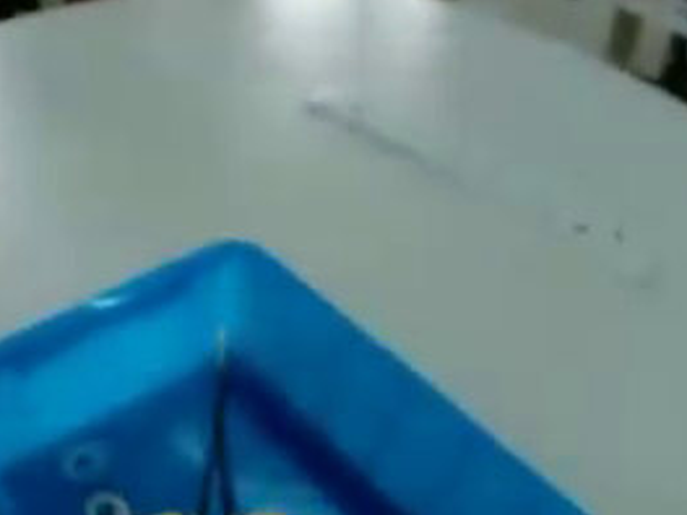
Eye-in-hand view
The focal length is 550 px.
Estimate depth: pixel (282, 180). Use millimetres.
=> 347
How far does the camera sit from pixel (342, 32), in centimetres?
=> 63.9
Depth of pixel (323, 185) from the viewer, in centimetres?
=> 35.0
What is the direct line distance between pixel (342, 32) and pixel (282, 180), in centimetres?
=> 37.1
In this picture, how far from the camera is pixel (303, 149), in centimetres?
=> 38.4
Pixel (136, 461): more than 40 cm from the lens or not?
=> No.
